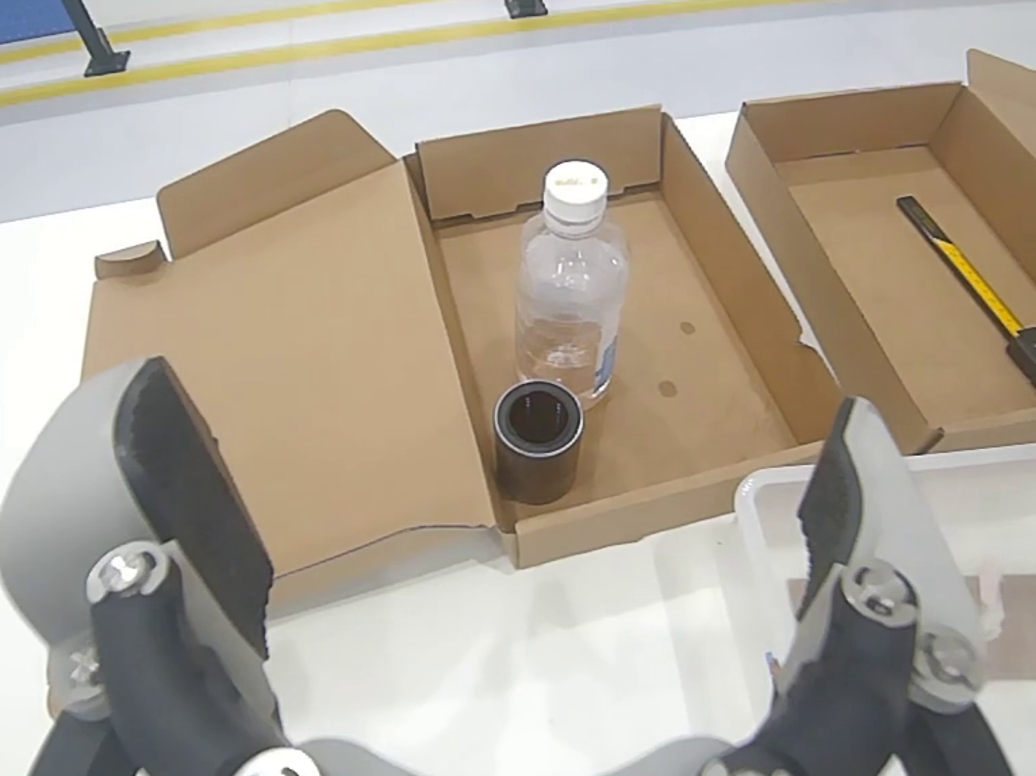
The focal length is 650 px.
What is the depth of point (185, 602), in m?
0.085
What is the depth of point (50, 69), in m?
2.154
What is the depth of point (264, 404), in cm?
41.6
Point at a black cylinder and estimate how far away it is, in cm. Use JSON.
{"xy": [540, 421], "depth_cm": 38.3}
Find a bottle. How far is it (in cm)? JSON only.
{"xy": [570, 248], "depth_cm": 32.8}
